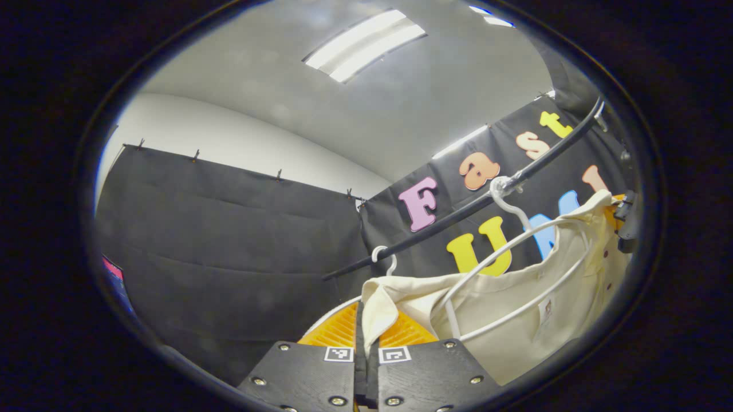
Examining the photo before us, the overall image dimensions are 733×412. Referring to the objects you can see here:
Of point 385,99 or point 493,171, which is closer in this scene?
point 493,171

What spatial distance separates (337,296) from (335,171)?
133.8 cm

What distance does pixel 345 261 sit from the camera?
104.7 cm

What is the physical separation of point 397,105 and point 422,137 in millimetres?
602

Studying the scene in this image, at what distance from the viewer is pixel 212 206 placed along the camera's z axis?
685mm

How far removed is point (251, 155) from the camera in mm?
1165

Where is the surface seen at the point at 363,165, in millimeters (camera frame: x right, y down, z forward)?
(-15, -659, 2396)

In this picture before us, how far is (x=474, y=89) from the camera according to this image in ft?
4.599

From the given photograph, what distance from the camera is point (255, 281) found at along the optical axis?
2.115 feet

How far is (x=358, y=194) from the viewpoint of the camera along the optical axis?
1753mm

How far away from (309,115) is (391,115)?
895mm

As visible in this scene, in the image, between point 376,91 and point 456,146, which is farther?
point 376,91

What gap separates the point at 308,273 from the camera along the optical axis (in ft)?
2.796

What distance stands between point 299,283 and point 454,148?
1.263m

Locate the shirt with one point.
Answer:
[515, 303]

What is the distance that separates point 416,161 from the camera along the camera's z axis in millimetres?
2390

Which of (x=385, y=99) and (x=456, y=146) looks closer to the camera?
(x=456, y=146)

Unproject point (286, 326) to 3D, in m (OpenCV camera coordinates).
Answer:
(-0.343, 0.591, 0.592)
